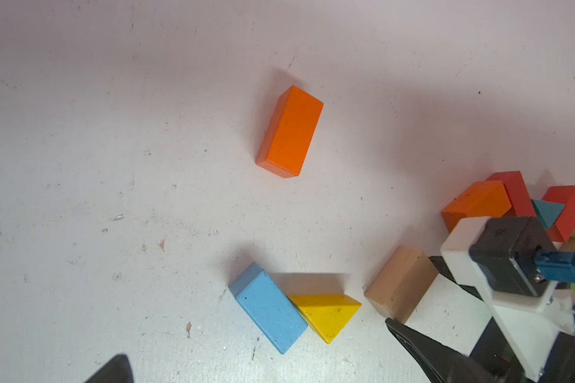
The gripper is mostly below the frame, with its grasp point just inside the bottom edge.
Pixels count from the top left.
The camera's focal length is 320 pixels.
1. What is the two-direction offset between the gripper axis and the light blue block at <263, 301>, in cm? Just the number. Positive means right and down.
-1.6, 8.3
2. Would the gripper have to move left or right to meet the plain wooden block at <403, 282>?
right
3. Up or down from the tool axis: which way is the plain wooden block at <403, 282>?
down
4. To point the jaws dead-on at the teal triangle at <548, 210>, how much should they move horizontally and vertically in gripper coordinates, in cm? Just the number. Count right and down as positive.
28.3, 8.3
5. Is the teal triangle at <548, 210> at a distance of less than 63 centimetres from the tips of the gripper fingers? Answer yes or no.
yes
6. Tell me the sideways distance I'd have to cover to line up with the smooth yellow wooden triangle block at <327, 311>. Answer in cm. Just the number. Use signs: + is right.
3.2
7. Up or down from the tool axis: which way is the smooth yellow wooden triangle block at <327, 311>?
down
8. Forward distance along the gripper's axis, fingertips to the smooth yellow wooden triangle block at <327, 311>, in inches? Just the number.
4.7
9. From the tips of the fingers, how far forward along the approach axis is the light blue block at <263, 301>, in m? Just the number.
0.111
